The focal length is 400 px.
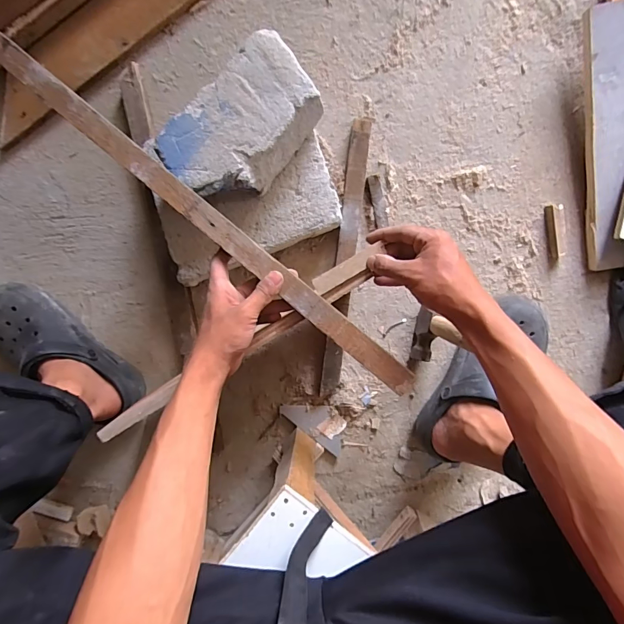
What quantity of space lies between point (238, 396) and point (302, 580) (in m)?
0.311

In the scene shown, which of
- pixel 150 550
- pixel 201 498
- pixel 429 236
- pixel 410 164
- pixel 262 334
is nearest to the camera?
pixel 150 550

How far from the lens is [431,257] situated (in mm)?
401

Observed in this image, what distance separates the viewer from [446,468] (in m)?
0.656

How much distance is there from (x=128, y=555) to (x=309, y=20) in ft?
2.308

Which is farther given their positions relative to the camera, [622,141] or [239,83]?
[622,141]

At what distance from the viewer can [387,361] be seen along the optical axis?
44.4 cm

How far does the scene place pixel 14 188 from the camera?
640 millimetres

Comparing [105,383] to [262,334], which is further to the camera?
[105,383]

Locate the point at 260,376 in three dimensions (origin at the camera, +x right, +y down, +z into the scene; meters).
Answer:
(-0.084, 0.105, 0.647)

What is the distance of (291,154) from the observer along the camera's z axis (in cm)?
53.2

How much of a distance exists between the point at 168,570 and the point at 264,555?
178 millimetres

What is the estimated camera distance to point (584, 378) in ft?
2.072

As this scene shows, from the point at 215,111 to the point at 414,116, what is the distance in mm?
308

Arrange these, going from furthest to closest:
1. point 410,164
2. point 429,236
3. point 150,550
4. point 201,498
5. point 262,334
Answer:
point 410,164, point 262,334, point 429,236, point 201,498, point 150,550

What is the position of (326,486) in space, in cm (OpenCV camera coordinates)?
(2.5, 29.1, 66.1)

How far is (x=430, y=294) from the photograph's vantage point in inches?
15.54

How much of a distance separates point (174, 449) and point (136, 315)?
36.1 cm

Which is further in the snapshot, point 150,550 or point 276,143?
point 276,143

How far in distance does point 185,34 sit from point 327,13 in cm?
21.9

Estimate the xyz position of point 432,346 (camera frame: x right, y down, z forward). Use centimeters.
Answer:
(19.5, 5.6, 64.2)

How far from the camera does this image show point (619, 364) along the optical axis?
0.614m

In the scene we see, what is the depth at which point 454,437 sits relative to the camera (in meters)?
0.551
